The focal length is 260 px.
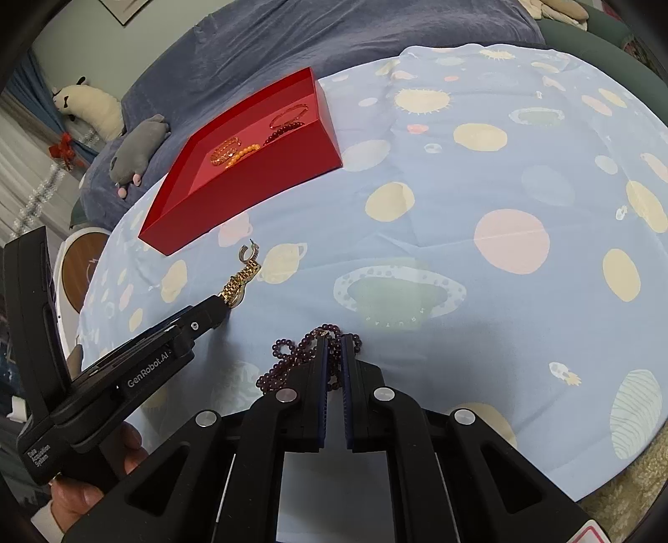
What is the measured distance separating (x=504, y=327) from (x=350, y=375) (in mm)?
80

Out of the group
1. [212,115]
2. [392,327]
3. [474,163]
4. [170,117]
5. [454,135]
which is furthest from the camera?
[170,117]

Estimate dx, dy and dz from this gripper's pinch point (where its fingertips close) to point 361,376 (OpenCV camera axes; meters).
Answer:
(0.008, -0.002, -0.040)

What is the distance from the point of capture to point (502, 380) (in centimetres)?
9.5

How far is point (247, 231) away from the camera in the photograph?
0.714 feet

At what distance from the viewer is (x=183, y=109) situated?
0.986 meters

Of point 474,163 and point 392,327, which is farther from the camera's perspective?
point 474,163

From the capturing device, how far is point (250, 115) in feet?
1.130

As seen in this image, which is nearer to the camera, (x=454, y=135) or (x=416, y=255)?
(x=416, y=255)

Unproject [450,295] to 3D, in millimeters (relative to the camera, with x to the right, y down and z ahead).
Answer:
(59, 7, 125)

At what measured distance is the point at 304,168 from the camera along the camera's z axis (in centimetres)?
20.4

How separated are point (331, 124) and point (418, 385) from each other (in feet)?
0.812

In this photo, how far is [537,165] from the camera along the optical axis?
0.132m

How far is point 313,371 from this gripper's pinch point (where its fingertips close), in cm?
3.7

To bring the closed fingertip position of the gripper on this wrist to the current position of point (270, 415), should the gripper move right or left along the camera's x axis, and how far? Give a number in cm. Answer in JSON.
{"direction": "left", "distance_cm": 2.0}

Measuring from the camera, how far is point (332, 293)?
154 millimetres

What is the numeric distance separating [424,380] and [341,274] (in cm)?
7.9

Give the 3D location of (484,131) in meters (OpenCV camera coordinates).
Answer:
(0.126, -0.126, 0.165)

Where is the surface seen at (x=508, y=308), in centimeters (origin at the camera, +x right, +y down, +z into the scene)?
(8.7, 1.4, 10.8)

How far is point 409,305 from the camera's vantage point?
0.432 ft

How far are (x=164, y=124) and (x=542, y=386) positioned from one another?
5.290 ft

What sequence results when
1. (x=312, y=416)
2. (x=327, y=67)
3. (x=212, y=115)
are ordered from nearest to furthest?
(x=312, y=416)
(x=327, y=67)
(x=212, y=115)

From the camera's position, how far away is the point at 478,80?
203mm

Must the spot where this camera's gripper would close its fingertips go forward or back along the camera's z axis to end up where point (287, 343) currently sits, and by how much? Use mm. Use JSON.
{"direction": "forward", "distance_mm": 19}

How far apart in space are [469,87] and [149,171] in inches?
47.81

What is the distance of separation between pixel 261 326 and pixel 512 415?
0.155m

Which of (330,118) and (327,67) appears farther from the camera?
(327,67)
